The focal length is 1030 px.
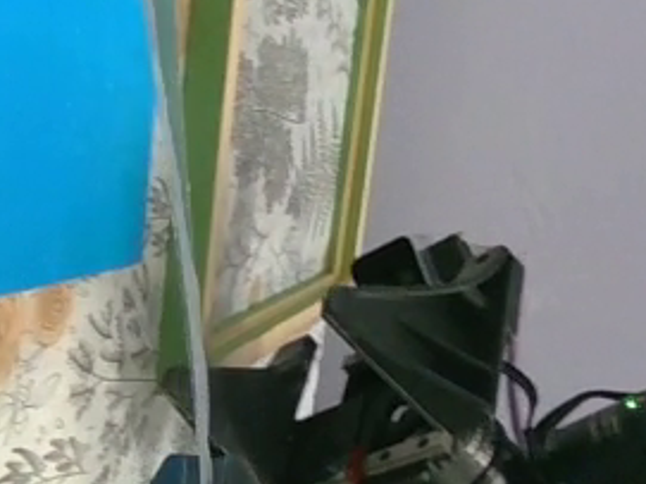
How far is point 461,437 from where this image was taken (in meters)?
0.44

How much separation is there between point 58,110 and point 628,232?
0.58 metres

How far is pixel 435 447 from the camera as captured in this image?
1.393 ft

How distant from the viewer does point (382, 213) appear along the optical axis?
0.87m

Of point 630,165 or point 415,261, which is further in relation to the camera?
point 630,165

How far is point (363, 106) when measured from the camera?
2.528ft

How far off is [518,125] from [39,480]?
565mm

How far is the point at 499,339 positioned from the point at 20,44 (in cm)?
22.4

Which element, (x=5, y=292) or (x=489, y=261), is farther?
(x=489, y=261)

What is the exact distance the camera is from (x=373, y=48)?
0.77 metres

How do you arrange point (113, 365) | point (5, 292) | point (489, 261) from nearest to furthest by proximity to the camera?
point (5, 292) < point (113, 365) < point (489, 261)

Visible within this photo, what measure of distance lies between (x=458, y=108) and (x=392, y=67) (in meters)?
0.06

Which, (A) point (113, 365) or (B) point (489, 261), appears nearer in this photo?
(A) point (113, 365)

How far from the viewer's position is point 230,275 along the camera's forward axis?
0.56m

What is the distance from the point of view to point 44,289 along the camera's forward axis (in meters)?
0.36

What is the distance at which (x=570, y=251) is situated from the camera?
0.84 m

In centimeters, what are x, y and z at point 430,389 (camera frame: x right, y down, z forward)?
(4.0, 5.7, 39.5)

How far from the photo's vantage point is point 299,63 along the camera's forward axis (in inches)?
25.04

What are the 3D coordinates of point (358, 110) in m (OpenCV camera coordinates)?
(0.024, -0.094, 0.769)

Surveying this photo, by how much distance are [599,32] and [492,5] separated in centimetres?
8.4

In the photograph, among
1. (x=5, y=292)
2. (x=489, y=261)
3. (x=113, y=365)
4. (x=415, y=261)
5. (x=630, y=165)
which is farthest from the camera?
(x=630, y=165)

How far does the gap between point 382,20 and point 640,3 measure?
0.676 ft

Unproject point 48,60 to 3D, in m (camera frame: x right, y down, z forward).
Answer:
(-0.090, -0.059, 0.334)
